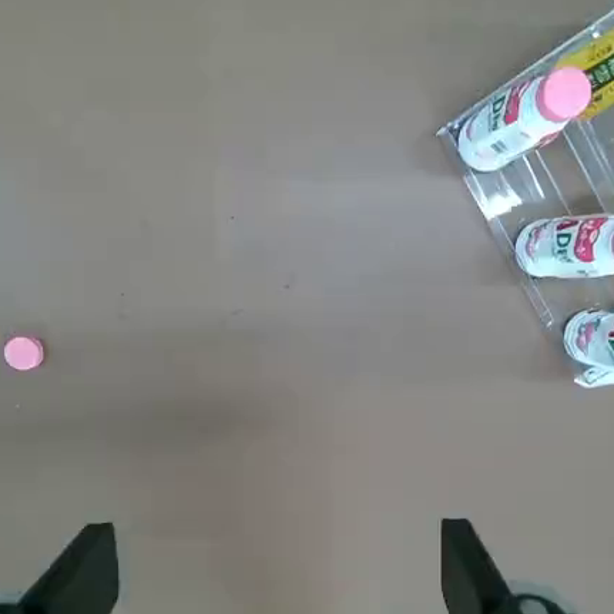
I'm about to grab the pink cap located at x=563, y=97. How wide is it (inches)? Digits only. 1.7
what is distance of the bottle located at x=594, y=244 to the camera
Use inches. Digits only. 19.3
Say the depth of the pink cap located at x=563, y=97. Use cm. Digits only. 43.9
